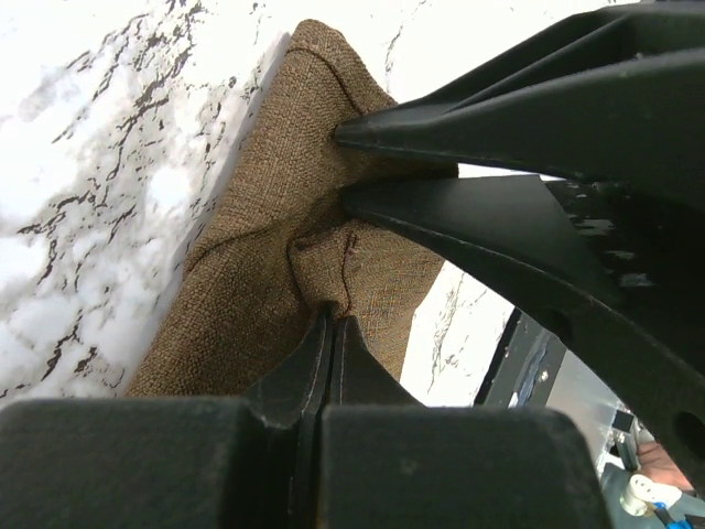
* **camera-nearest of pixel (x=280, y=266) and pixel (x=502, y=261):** Pixel (x=502, y=261)
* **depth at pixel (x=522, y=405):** 34.7 centimeters
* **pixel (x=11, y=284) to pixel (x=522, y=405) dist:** 34.7 centimeters
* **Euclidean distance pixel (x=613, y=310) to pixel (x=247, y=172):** 9.2 centimeters
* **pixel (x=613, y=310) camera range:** 8.1 centimeters
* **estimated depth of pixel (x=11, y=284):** 9.0 centimeters
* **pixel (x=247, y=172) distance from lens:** 11.6 centimeters
